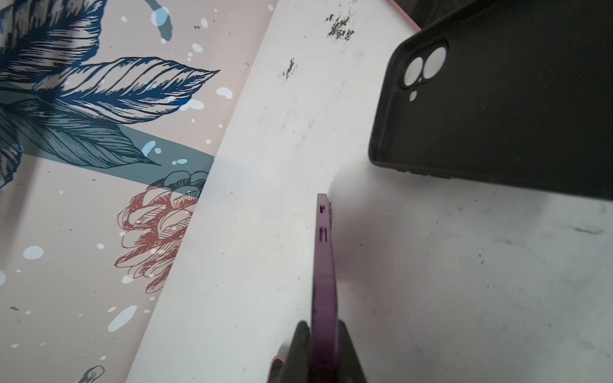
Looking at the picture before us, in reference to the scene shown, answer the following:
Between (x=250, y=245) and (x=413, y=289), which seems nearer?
(x=413, y=289)

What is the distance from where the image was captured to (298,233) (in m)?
0.259

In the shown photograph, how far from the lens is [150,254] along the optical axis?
20.55 inches

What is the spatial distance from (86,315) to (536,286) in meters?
0.683

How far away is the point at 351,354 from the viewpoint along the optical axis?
0.244 feet

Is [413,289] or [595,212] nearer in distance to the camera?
[595,212]

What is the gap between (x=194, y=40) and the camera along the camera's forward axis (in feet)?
1.395

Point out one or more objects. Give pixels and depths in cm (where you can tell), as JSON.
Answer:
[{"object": "purple phone", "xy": [325, 272], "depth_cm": 8.5}, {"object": "black phone case", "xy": [545, 105]}]

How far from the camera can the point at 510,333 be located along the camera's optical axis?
120 mm

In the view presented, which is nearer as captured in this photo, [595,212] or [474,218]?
[595,212]

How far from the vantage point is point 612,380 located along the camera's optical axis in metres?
0.094

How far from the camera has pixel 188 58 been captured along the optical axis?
432 mm

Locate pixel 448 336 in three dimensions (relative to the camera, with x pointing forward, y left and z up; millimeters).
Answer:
(139, -81, -77)

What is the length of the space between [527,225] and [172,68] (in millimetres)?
495

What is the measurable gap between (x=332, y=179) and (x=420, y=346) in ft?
0.459

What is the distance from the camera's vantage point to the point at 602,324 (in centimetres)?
9.9

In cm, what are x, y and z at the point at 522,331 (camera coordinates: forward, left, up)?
(11.7, -10.4, -6.3)

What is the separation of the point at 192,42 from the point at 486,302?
499mm
